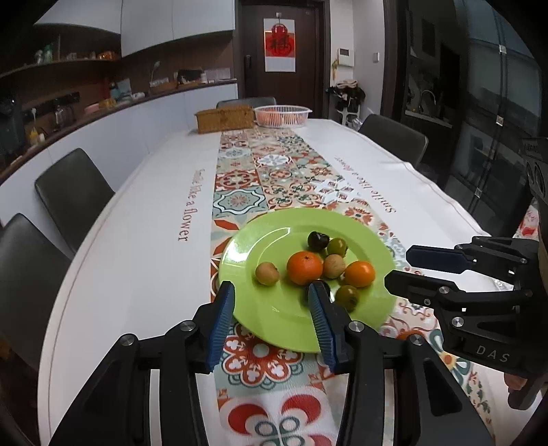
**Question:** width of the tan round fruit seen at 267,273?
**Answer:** 2.8 centimeters

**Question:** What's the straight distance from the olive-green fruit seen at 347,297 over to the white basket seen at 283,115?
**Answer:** 85.1 centimeters

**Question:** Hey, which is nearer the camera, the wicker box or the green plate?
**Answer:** The green plate

